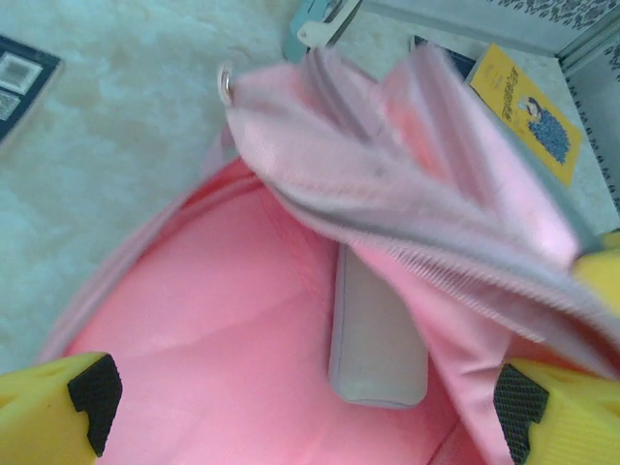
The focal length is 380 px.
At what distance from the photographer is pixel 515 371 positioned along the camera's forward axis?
0.086m

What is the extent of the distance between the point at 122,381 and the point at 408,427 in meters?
0.231

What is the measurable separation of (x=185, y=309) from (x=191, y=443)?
99 mm

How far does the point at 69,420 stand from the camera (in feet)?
0.252

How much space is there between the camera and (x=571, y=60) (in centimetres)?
72.1

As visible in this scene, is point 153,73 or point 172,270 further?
point 153,73

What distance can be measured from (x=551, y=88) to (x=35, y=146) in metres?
0.756

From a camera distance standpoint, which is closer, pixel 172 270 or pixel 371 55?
pixel 172 270

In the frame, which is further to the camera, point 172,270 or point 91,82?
point 91,82

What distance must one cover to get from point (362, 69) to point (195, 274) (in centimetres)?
35.1

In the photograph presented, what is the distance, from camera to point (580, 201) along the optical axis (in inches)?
22.55

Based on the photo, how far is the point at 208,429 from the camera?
0.938ft

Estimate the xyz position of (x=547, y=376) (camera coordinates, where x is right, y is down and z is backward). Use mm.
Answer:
(51, 30, -79)

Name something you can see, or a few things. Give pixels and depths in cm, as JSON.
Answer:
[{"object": "grey inner panel", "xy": [378, 339], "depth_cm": 28.7}]

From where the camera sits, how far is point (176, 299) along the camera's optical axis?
1.004ft

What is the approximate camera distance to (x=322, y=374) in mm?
316

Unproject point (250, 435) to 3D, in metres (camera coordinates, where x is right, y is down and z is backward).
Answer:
(-0.041, 0.154, -0.292)

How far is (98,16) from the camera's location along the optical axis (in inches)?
15.16
